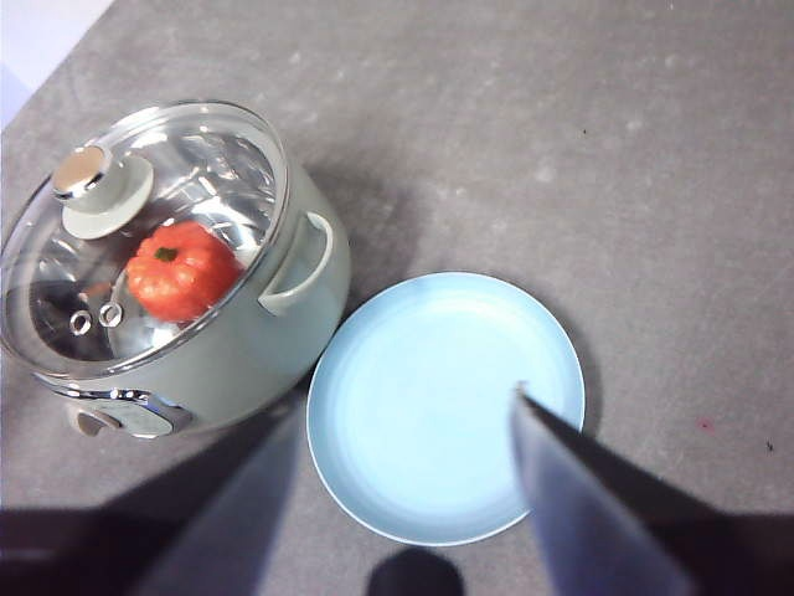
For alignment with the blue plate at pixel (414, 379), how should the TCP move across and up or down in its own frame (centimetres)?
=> Shift 1 cm right and 14 cm down.
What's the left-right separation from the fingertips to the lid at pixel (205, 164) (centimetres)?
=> Looks like 17 cm left.
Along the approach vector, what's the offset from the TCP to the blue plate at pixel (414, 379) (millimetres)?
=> 261 mm from the fingertips.
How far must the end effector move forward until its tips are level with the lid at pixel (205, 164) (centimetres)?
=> About 37 cm along the axis.
